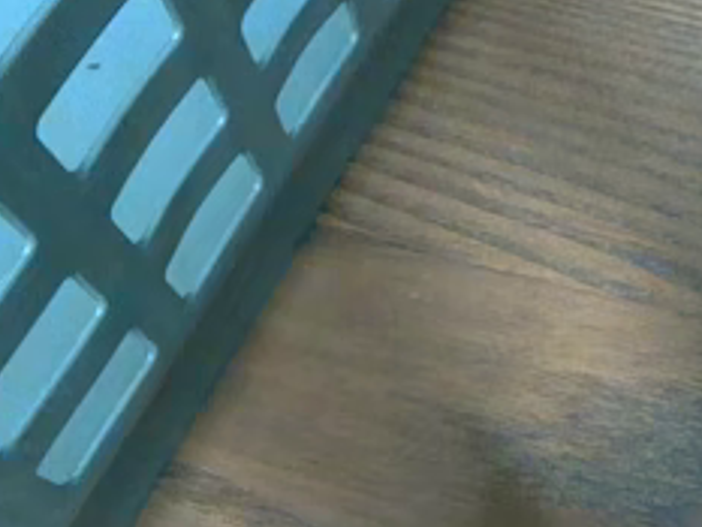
From where the camera is, is the point at (x=257, y=507) the more distant one compared to the point at (x=149, y=112)?
Answer:
yep
From where the camera is, is the point at (x=528, y=52) the more distant one compared to the point at (x=480, y=447)?
Answer:
yep
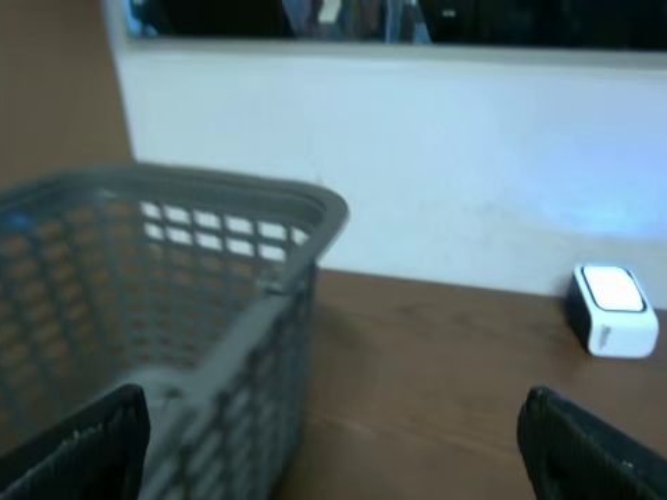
From where the camera is, is the point at (x=186, y=349) the more distant one compared to the point at (x=239, y=152)?
Answer:
nope
From where the camera is, is the point at (x=160, y=103) the more distant one compared to the point at (x=567, y=454)?
Answer:
yep
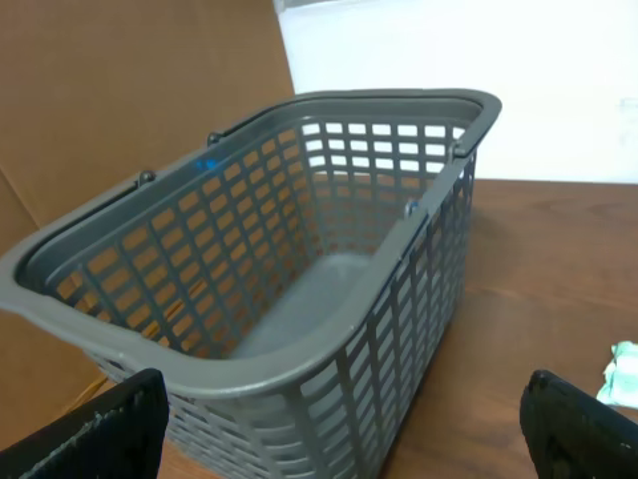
From where the camera is, is the point at (x=19, y=213) the more distant one compared to the point at (x=366, y=262)?
Answer:
nope
From where the camera is, is the point at (x=168, y=24) the more distant one compared to the point at (x=122, y=305)?
Answer:
yep
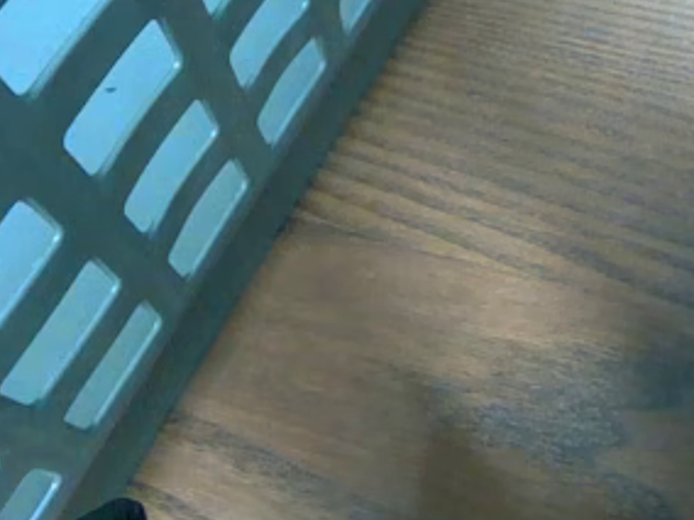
From where the camera is, is the point at (x=624, y=328) the more distant one compared to the point at (x=362, y=137)?
Answer:
nope
From where the camera is, is the point at (x=57, y=225) the more distant one compared to the point at (x=394, y=194)?
Answer:
nope
